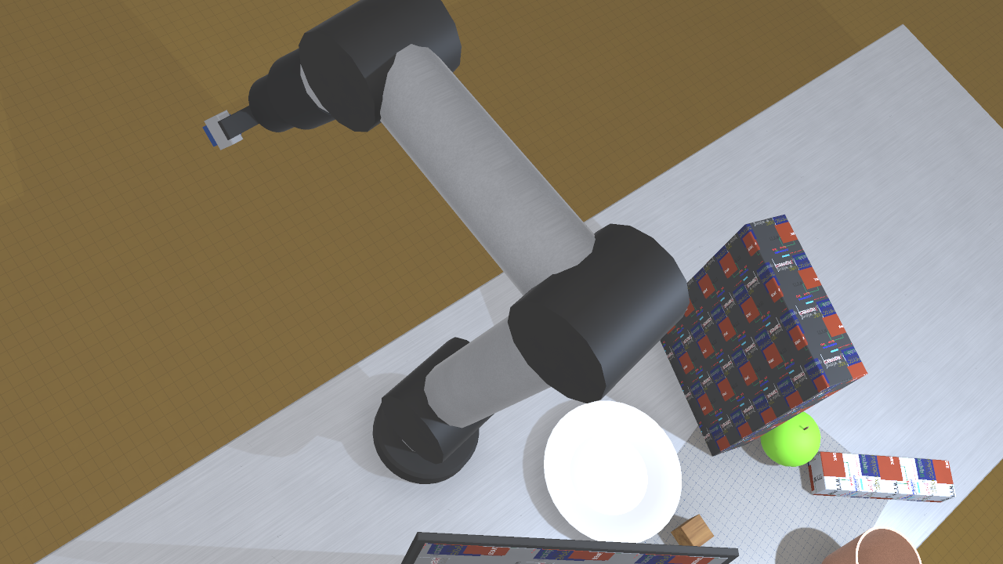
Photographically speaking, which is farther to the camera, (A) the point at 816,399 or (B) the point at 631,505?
(B) the point at 631,505

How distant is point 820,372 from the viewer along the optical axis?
105.7 cm

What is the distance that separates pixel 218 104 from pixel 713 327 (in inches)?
53.71

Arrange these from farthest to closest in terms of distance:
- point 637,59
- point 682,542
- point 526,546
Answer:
point 637,59 → point 682,542 → point 526,546

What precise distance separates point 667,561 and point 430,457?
27.6cm

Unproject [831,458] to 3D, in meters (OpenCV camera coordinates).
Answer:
(0.440, 0.236, 1.303)

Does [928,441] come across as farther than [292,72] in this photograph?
Yes

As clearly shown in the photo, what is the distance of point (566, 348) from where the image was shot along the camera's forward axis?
2.369 ft

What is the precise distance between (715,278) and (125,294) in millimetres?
1236

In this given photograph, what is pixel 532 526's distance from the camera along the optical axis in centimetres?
119.7

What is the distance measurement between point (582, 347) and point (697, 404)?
2.106ft

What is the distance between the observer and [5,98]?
203.4 cm

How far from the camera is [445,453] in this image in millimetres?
1050

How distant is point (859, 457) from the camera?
1314 mm

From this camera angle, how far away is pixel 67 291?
1.896 m

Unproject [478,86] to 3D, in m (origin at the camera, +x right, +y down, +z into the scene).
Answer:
(-0.056, -0.472, 2.358)

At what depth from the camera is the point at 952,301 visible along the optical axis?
1517mm
